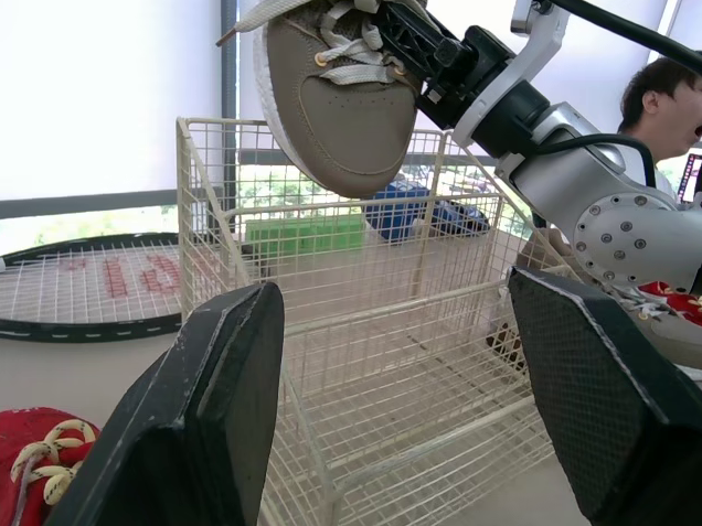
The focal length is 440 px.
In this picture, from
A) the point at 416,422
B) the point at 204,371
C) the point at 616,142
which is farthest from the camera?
the point at 416,422

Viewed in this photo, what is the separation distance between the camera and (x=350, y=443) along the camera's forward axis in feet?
1.075

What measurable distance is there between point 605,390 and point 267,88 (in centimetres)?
20.7

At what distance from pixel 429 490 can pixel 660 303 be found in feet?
1.205

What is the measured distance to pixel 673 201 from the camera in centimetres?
23.2

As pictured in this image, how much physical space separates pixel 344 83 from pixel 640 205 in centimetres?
17.3

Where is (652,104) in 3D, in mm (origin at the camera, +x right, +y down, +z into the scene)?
(663, -349, 953)

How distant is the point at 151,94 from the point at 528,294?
77.9 centimetres

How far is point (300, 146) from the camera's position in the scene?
236 millimetres

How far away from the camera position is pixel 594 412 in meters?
0.068

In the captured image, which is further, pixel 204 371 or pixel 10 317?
pixel 10 317

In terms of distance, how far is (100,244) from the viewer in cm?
60.7

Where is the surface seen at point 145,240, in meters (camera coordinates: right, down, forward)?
(-0.300, -0.033, 0.642)

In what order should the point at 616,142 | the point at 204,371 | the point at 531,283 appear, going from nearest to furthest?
1. the point at 204,371
2. the point at 531,283
3. the point at 616,142

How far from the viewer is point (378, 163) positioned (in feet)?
0.873

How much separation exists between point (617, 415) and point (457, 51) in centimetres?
22.3

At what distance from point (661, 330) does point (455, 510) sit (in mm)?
314

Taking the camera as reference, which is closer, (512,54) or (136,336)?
(512,54)

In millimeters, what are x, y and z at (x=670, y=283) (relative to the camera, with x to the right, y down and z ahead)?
(172, 11, 234)

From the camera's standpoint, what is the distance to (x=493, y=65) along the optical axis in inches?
9.61

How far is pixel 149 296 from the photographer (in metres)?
0.498

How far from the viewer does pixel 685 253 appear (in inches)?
8.86

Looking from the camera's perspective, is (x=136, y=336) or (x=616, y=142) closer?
(x=616, y=142)
